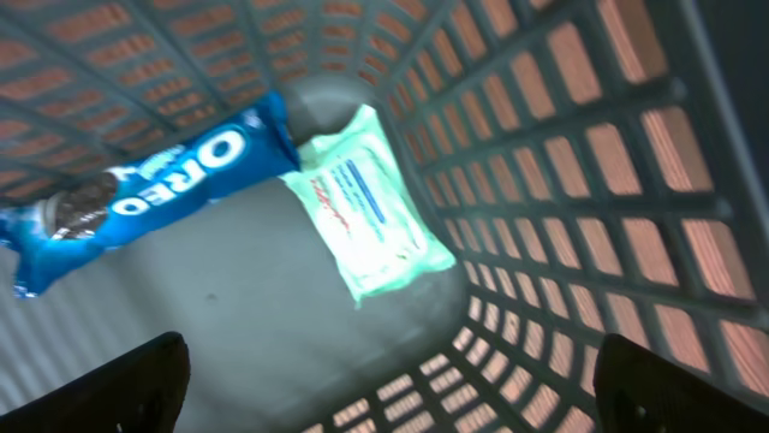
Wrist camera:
In the gripper's forward direction, the gap from the tips to the blue Oreo packet located at (81, 223) measures 14.3 cm.
Measured sideways from the fingers, the position of the blue Oreo packet located at (81, 223) is 18.9 cm to the left.
